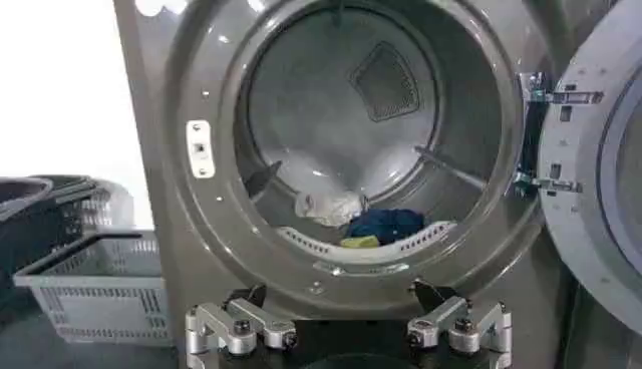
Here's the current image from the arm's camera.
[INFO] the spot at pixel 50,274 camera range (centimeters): 9.9
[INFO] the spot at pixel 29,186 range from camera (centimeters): 12.0
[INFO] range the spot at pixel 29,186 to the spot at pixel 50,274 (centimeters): 4.1
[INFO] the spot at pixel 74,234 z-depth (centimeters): 12.7
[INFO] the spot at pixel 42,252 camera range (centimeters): 11.5
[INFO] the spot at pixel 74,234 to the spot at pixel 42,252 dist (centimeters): 1.3
